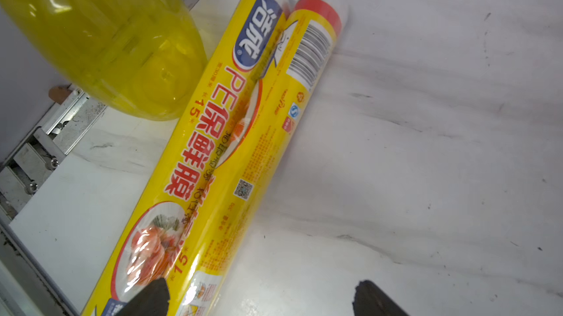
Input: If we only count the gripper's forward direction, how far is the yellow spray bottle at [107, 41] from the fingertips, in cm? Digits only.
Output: 7.1
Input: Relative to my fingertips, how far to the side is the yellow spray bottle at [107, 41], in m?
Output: 0.084 left
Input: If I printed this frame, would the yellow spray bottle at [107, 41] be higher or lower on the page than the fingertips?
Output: higher
